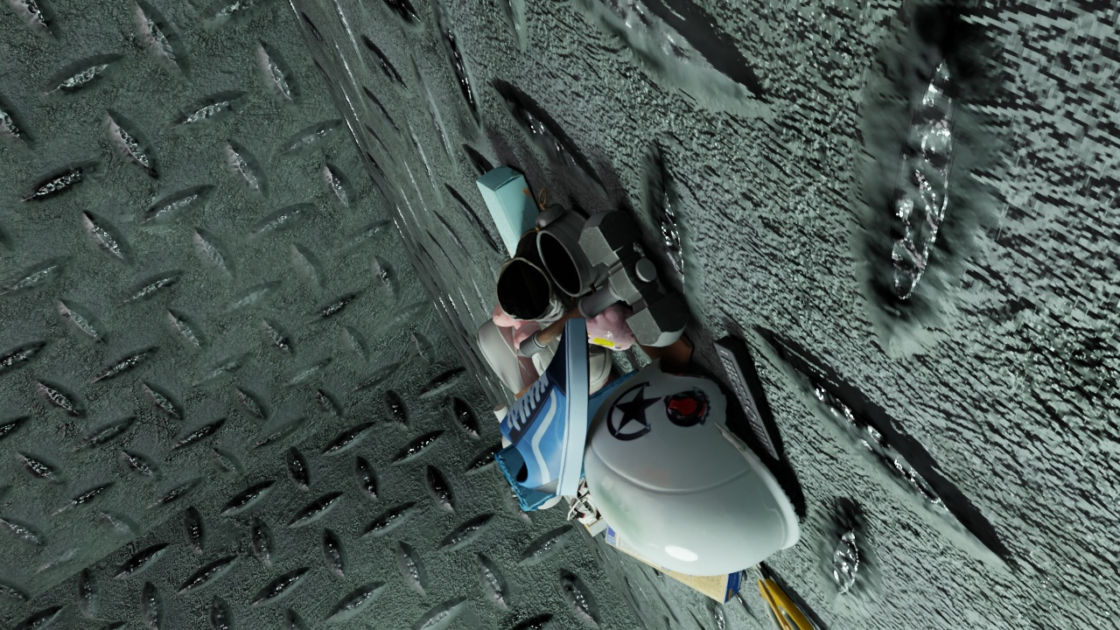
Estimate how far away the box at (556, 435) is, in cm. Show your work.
Opposite edges: (634, 371), (515, 499)
Real size across the view ≈ 23.4 cm
Size in the image = √((634 - 515)² + (499 - 371)²) = 175 px
Focal length ≈ 800 px
Depth = focal length × real size / size in the image = 800 × 23.4 / 175 = 107.0 cm
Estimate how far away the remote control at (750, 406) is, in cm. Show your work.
Opposite edges: (725, 336), (779, 460)
Real size across the view ≈ 12.9 cm
Size in the image = √((779 - 725)² + (460 - 336)²) = 135 px
Depth = focal length × real size / size in the image = 800 × 12.9 / 135 = 76.4 cm
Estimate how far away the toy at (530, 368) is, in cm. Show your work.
Opposite edges: (478, 345), (629, 345)
Real size across the view ≈ 23.1 cm
Size in the image = 629 - 478 = 151 px
Depth = focal length × real size / size in the image = 800 × 23.1 / 151 = 122.4 cm
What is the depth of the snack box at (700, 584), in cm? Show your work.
Opposite edges: (605, 542), (740, 588)
Real size across the view ≈ 20.7 cm
Size in the image = √((740 - 605)² + (588 - 542)²) = 143 px
Depth = focal length × real size / size in the image = 800 × 20.7 / 143 = 115.8 cm
